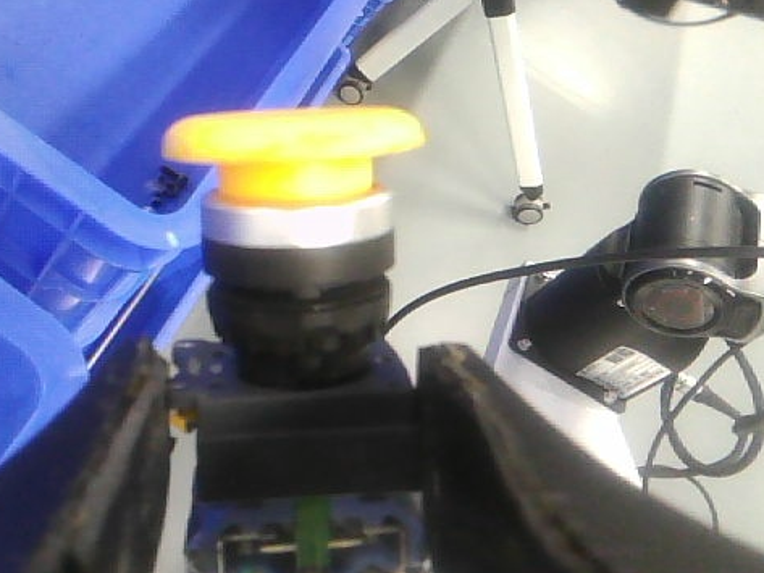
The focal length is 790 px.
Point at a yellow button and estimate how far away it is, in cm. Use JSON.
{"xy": [277, 155], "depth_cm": 9.8}
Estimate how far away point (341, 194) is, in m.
0.101
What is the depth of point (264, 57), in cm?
60.5
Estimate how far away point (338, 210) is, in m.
0.099
